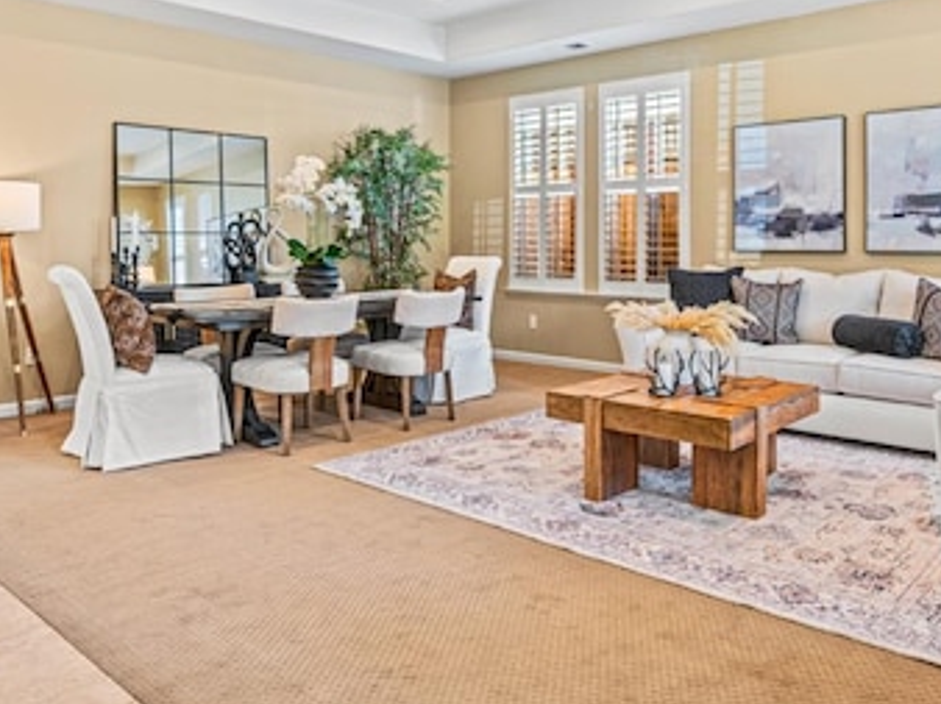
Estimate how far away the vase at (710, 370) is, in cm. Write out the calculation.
Edges: (710, 341), (704, 397)
Real size ≈ 24.7 cm
Apparent size = sqrt((710 - 704)^2 + (397 - 341)^2) = 56 px
Focal length ≈ 840 px
Distance = focal length * real size / apparent size = 840 * 24.7 / 56 = 370.5 cm
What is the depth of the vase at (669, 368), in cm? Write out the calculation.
Edges: (668, 332), (668, 397)
Real size ≈ 28.9 cm
Apparent size = 397 - 332 = 65 px
Distance = focal length * real size / apparent size = 840 * 28.9 / 65 = 373.5 cm
